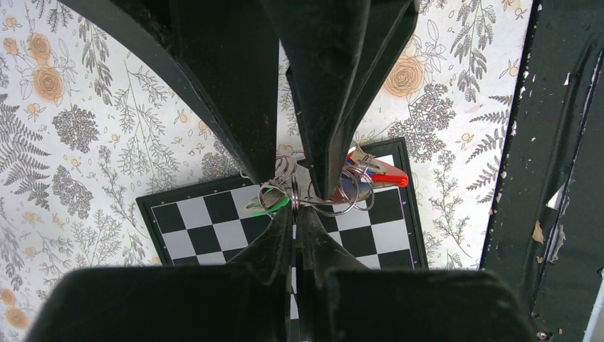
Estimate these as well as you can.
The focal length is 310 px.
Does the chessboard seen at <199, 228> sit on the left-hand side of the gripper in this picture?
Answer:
Yep
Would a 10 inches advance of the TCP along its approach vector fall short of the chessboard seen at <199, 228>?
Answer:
Nope
